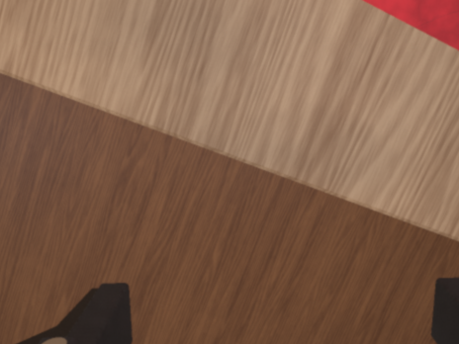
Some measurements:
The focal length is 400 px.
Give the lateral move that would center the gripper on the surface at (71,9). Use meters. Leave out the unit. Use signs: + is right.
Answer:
-0.081
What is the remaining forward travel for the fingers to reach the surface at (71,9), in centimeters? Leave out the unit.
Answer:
8.9
